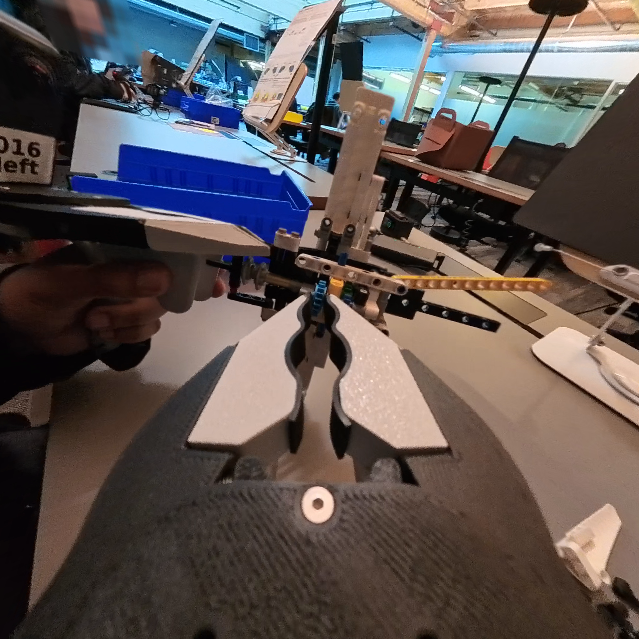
Looking at the surface at x=583, y=60 and the surface at x=178, y=237, what sits nearer the lens is the surface at x=178, y=237.
Looking at the surface at x=17, y=611 and the surface at x=497, y=107, what sits nearer the lens is the surface at x=17, y=611.
From the camera's viewpoint, the farther of the surface at x=609, y=112 and the surface at x=258, y=0 is the surface at x=258, y=0.
